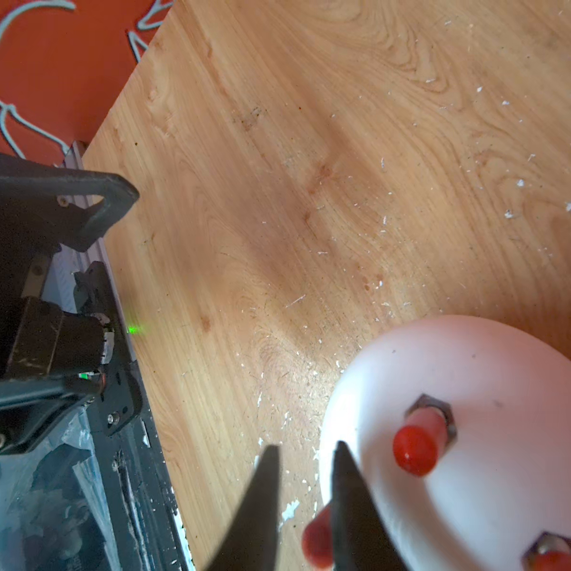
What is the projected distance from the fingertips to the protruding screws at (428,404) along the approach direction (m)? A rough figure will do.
0.01 metres
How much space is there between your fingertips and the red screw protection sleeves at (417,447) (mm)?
33 millimetres
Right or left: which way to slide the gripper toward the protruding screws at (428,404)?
right
